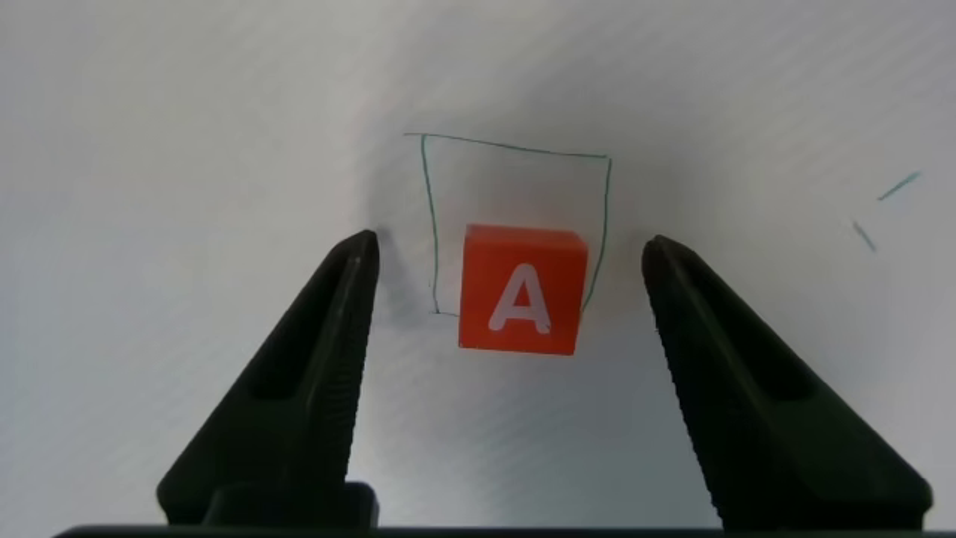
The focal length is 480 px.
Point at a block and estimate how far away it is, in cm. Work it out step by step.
Pixel: (526, 263)
Opposite edges: (462, 285), (581, 294)
Apparent size = sqrt((581 - 462)**2 + (294 - 285)**2) = 119 px
Physical size ~ 2.9 cm
Depth = focal length * physical size / apparent size = 480 * 2.9 / 119 = 11.7 cm
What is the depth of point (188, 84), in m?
0.122
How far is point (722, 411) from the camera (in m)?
0.083
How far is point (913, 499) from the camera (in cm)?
6.2
